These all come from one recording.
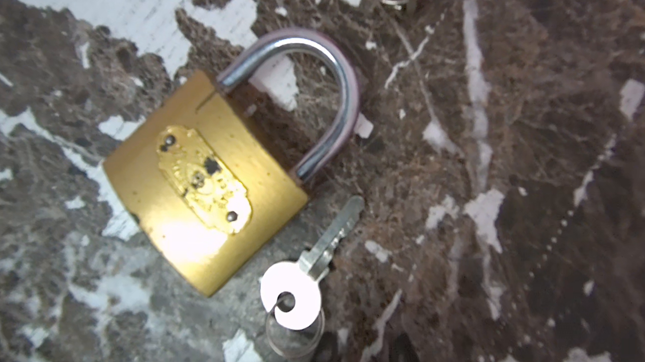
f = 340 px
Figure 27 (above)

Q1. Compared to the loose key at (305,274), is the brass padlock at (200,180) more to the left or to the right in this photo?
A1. left

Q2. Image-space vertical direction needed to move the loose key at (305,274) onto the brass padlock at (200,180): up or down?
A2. up

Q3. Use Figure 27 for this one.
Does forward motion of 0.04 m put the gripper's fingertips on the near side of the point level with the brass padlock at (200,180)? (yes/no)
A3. no

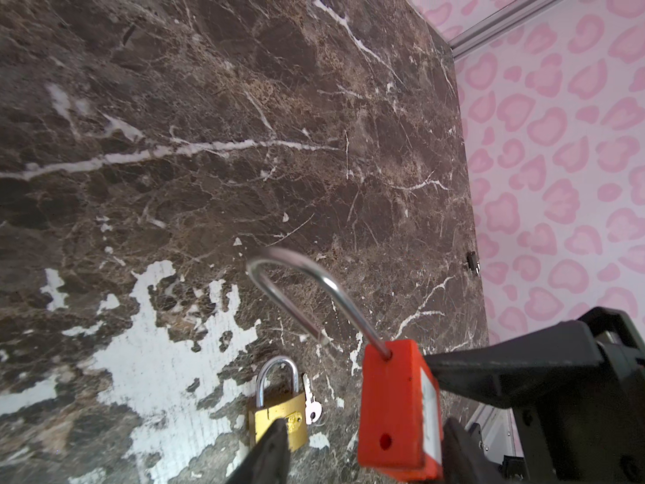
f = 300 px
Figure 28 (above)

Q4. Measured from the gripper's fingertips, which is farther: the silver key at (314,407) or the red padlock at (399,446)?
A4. silver key

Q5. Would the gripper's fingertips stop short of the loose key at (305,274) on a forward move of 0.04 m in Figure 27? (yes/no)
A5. no

